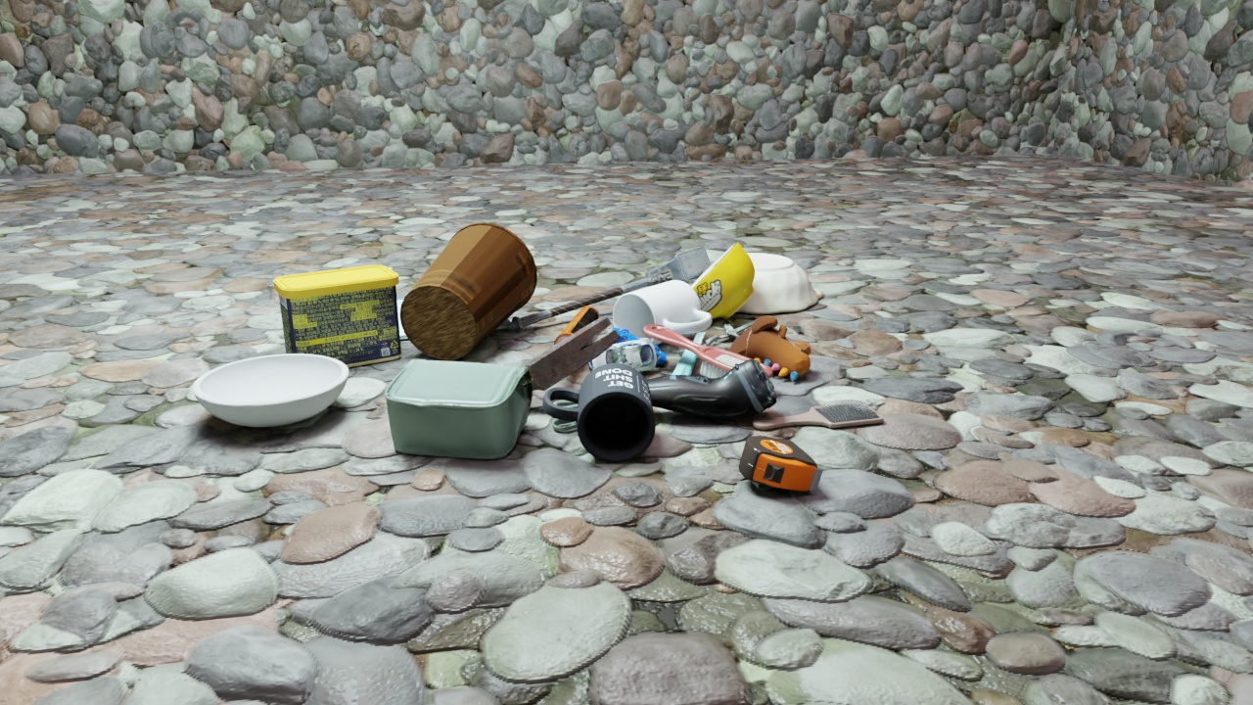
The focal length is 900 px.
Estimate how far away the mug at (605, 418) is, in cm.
84.8
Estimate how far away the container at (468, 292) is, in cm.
114.0
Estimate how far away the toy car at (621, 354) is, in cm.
103.4
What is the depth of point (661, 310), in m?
1.104
